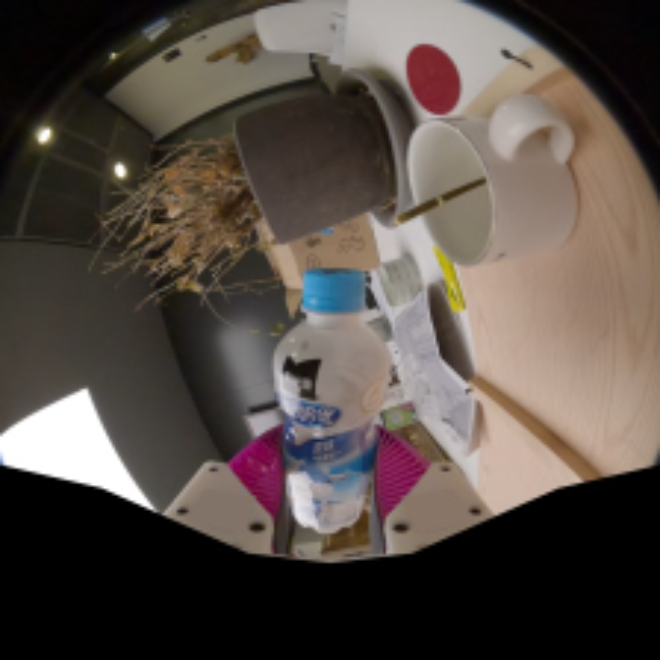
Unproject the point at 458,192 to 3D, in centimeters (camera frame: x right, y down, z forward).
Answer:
(7.7, -8.3, 12.7)

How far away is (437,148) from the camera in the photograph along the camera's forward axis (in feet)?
0.371

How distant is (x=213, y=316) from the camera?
2474 mm

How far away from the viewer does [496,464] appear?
0.267 m

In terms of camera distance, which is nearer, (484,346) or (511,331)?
(511,331)

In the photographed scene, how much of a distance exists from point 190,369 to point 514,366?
2.970 meters

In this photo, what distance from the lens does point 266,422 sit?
8.147ft

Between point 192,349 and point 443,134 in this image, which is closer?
point 443,134

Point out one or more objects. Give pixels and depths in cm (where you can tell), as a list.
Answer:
- clear plastic water bottle (328, 378)
- clear plastic holder (431, 369)
- dark grey cylindrical pot (319, 154): 23.7 cm
- light wooden table (561, 384)
- white cup (496, 184): 7.5 cm

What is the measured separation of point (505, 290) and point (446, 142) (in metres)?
0.145

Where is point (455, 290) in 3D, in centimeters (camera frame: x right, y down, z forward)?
(15.3, -4.8, 29.2)

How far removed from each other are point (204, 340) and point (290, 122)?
8.712 feet

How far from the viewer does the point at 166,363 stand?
7.647 feet

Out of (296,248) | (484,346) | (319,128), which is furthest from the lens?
(296,248)

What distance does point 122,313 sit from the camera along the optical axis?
1.796 m

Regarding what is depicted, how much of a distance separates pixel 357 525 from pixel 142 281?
114.43 inches

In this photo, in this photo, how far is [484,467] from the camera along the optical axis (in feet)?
1.004

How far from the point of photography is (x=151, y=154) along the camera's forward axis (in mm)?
2381
